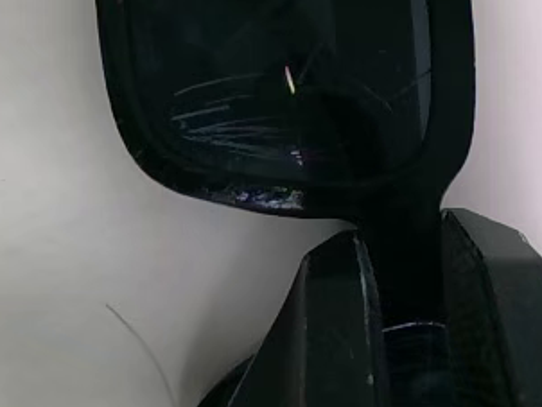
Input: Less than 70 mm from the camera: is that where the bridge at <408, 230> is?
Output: Nope.
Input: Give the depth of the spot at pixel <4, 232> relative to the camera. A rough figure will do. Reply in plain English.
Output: Somewhere near 97 mm.
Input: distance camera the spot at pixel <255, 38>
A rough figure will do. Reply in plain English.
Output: 93 mm.
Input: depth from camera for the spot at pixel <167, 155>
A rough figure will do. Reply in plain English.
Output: I'd estimate 94 mm.
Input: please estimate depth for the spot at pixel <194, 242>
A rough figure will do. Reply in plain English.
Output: Maybe 105 mm.
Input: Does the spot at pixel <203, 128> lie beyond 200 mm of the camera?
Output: Nope.
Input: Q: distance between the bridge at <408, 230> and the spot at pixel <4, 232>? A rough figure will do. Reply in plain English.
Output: About 54 mm.
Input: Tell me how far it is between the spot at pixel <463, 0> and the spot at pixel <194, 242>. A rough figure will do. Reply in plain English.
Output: Roughly 51 mm.
